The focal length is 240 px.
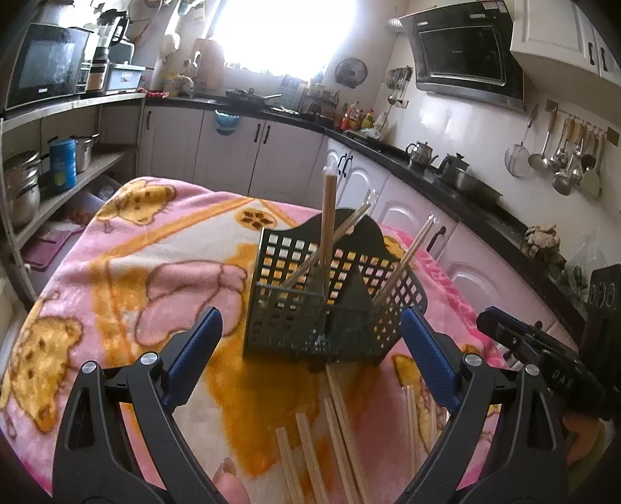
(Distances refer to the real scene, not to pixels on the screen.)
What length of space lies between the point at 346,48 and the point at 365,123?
0.79m

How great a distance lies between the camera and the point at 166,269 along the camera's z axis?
293 millimetres

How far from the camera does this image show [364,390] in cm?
24.1

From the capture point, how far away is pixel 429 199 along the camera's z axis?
2.255ft

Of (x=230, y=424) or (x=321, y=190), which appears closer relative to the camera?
(x=230, y=424)

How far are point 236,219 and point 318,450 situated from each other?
426mm

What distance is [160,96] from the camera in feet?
3.46

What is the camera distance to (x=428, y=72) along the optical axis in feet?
3.77

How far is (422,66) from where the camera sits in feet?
3.83

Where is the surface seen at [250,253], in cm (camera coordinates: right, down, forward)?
(-10.0, 1.0, 39.3)

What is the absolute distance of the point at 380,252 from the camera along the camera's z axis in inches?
10.68

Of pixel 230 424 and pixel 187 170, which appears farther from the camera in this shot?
pixel 187 170

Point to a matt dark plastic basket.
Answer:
(329, 315)

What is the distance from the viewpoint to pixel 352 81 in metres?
1.76

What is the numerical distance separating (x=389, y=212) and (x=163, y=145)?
142.9cm

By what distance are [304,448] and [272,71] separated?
2292mm

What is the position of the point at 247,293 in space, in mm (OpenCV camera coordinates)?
(-87, 64, 320)

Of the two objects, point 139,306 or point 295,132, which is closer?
point 139,306
